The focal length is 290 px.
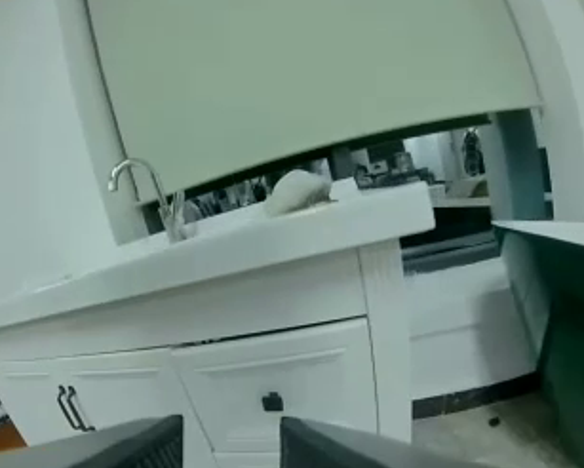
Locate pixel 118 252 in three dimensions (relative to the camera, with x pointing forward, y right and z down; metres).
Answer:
(0.861, -0.585, 0.049)

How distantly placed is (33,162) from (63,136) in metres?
0.199

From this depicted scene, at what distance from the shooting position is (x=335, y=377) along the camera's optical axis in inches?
14.80

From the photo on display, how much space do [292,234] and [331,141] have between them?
0.753 metres

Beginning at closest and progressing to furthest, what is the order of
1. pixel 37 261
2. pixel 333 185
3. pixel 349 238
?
pixel 349 238
pixel 333 185
pixel 37 261

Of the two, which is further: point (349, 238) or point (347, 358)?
point (347, 358)

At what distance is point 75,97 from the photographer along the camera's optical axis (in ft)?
2.664

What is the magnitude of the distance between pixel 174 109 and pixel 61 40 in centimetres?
52.8

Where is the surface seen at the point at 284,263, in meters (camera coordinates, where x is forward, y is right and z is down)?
(0.357, -0.009, 0.036)

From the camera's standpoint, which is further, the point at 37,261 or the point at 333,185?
the point at 37,261

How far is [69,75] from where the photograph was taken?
798mm

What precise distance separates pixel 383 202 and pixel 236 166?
792mm

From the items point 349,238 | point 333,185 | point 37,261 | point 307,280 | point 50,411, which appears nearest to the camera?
point 349,238

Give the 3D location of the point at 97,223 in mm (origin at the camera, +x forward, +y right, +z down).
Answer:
(862, -670, -56)

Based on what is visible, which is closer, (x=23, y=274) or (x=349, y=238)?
(x=349, y=238)

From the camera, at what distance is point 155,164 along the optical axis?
1.025 m

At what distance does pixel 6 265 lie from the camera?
916mm

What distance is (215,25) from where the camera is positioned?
94.0 cm

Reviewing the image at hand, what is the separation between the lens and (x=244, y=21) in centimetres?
93.5

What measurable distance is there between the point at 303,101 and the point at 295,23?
289 millimetres

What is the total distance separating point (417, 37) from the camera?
2.991 feet

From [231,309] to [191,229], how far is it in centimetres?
48.2

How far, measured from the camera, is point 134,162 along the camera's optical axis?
70.8 centimetres
